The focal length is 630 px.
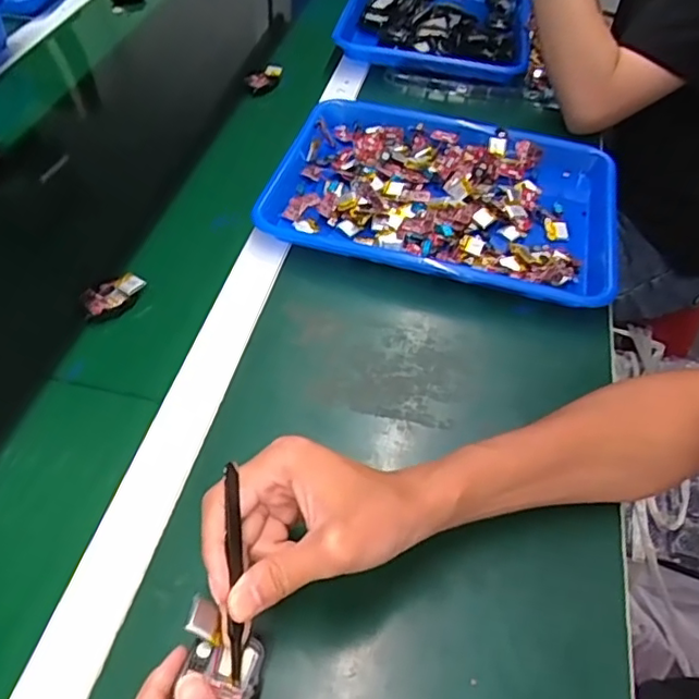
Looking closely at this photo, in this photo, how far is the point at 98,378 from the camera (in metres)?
0.488

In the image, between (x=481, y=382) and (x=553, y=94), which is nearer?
(x=481, y=382)

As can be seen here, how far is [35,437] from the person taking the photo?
1.463ft

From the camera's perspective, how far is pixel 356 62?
808mm

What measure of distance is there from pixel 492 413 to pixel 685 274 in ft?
1.862

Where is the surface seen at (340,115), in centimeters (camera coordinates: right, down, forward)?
(-1.0, -26.4, 71.2)

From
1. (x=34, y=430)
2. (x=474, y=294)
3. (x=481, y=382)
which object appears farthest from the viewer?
(x=474, y=294)

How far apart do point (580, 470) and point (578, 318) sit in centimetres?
18.7

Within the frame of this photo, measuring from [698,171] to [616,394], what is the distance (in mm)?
512

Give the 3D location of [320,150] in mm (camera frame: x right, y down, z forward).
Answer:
(-31, -213, 675)

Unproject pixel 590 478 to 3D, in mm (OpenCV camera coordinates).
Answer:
(155, 83, 405)

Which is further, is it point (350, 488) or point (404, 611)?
point (404, 611)

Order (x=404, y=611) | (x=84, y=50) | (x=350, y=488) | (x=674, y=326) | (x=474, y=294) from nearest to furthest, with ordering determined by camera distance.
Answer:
(x=350, y=488), (x=404, y=611), (x=474, y=294), (x=674, y=326), (x=84, y=50)

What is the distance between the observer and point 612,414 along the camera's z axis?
403 mm

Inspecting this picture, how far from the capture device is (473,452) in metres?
0.374

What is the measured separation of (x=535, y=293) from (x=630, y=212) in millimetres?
399

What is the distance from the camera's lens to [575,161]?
672 millimetres

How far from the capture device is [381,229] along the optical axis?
59.8 centimetres

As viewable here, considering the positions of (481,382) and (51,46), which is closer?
(481,382)

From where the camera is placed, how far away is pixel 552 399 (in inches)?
19.35

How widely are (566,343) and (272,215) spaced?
11.55 inches

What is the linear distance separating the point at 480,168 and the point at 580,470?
357 mm

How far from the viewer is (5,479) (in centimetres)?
42.8
